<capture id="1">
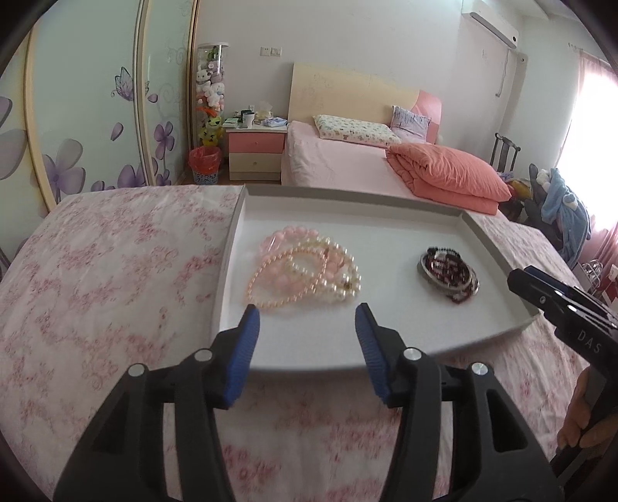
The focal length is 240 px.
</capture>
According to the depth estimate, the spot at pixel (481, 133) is 2.0 m from the camera.
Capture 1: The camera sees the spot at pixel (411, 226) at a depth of 0.3 m.
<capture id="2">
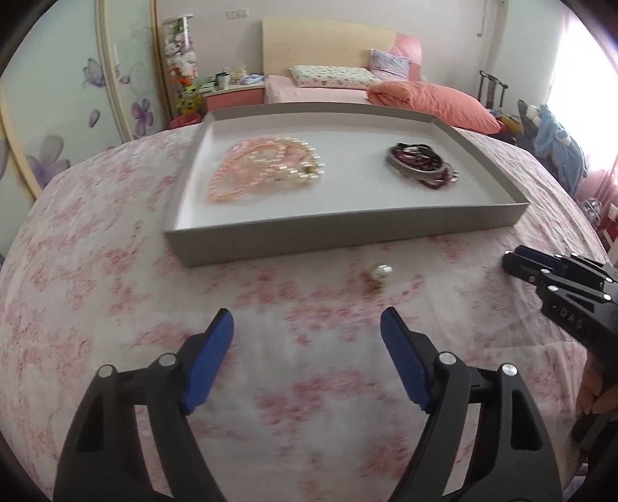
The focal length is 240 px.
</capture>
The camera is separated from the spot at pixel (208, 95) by 1.4 m.
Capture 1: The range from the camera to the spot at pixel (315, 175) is 1.1 m.
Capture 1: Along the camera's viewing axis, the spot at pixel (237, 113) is 1.7 m out.
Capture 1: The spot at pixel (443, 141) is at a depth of 2.1 m.
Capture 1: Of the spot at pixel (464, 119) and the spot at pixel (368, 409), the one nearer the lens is the spot at pixel (368, 409).
